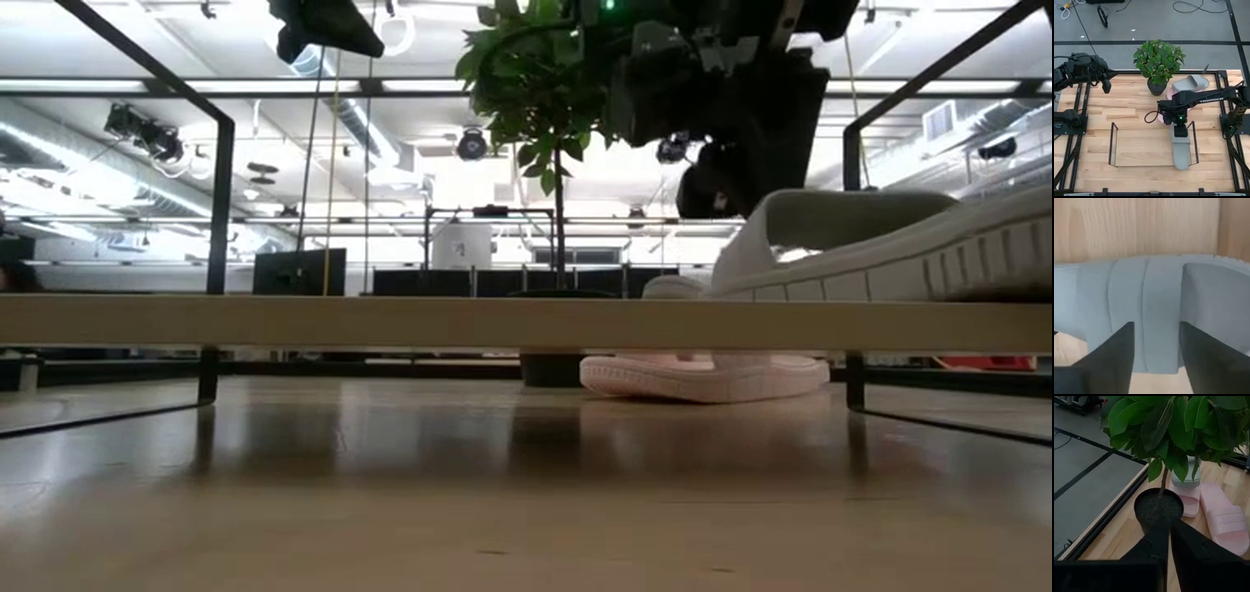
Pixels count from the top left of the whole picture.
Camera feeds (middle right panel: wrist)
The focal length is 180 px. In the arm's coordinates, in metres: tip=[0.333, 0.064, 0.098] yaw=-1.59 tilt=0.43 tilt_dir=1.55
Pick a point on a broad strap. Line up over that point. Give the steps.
Broad strap: at (1152, 307)
Going straight down, the gripper lands at: (1167, 316)
Error right in the picture ≈ -0.011 m
Error up in the picture ≈ 0.005 m
Picture right, in the arm's axes = (cos(yaw), sin(yaw)) = (cos(-1.59), sin(-1.59)) = (-0.019, -1.000)
Picture up, in the arm's axes = (-sin(yaw), cos(yaw)) = (1.000, -0.019)
Move = error right · picture right + error up · picture up = -0.011 · (-0.019, -1.000) + 0.005 · (1.000, -0.019) = (0.005, 0.011) m
Goal = tip + move = (0.333, 0.064) + (0.005, 0.011) = (0.338, 0.075) m
Length of the move = √(0.005² + 0.011²) = 0.012 m
Lined up to begin with (within 0.02 m)? 0.012 < 0.02, so yes
